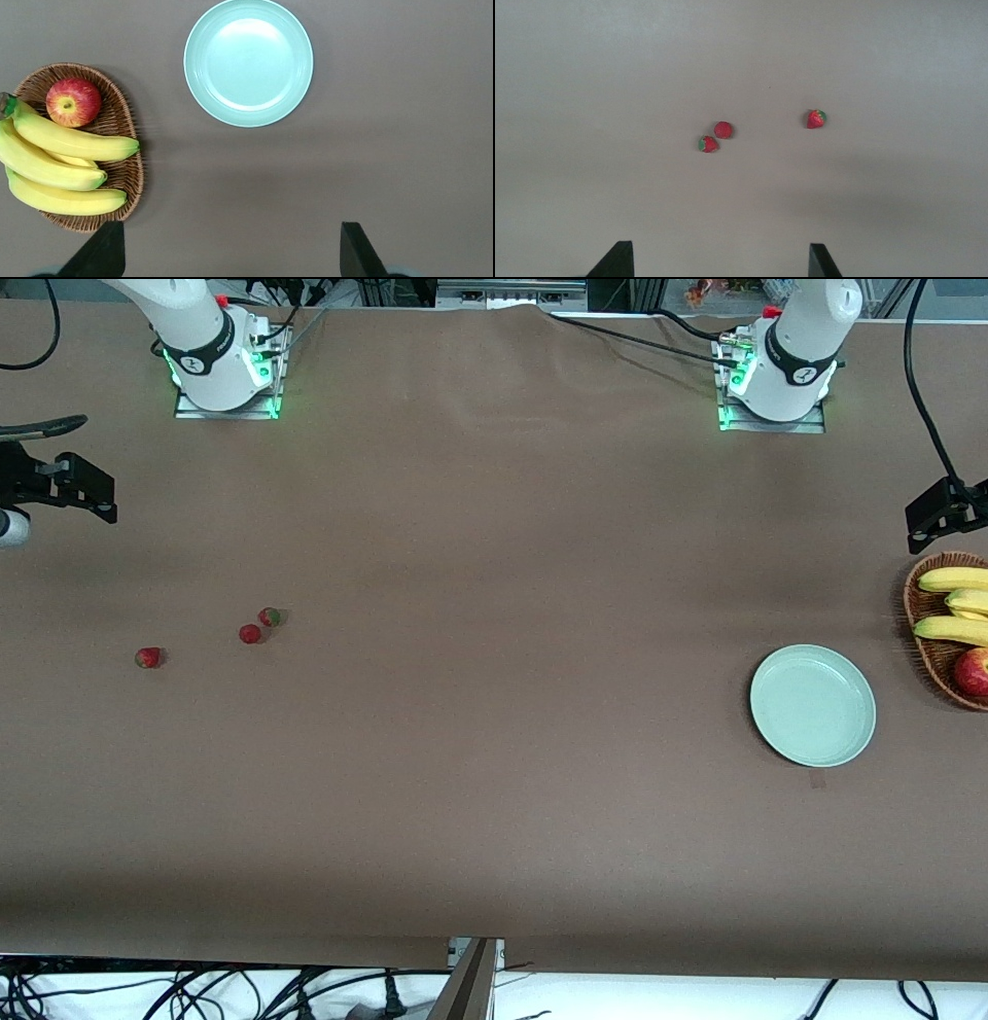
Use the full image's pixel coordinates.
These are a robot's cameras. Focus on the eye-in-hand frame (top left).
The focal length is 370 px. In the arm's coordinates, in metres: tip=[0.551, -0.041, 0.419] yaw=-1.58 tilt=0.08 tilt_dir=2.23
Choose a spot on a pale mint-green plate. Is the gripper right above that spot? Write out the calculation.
Pale mint-green plate: at (249, 62)
Spot straight below the gripper: (268, 93)
Error right in the image ≈ -0.027 m
Error up in the image ≈ 0.049 m
Image right, in the arm's axes = (cos(yaw), sin(yaw)) = (cos(-1.58), sin(-1.58)) = (-0.009, -1.000)
Image up, in the arm's axes = (-sin(yaw), cos(yaw)) = (1.000, -0.009)
Move = error right × image right + error up × image up = -0.027 × (-0.009, -1.000) + 0.049 × (1.000, -0.009) = (0.049, 0.027) m
New position = tip + move = (0.551, -0.041) + (0.049, 0.027) = (0.600, -0.014) m
Length of the move = √(0.049² + 0.027²) = 0.056 m
Lined up (within 0.02 m)? 0.056 ≥ 0.02, so no
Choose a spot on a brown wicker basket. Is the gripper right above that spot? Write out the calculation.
Brown wicker basket: at (124, 107)
Spot straight below the gripper: (268, 93)
Error right in the image ≈ -0.220 m
Error up in the image ≈ -0.014 m
Image right, in the arm's axes = (cos(yaw), sin(yaw)) = (cos(-1.58), sin(-1.58)) = (-0.009, -1.000)
Image up, in the arm's axes = (-sin(yaw), cos(yaw)) = (1.000, -0.009)
Move = error right × image right + error up × image up = -0.220 × (-0.009, -1.000) + (-0.014) × (1.000, -0.009) = (-0.012, 0.220) m
New position = tip + move = (0.551, -0.041) + (-0.012, 0.220) = (0.539, 0.179) m
Length of the move = √((-0.012)² + 0.220²) = 0.220 m
Lined up (within 0.02 m)? 0.220 ≥ 0.02, so no
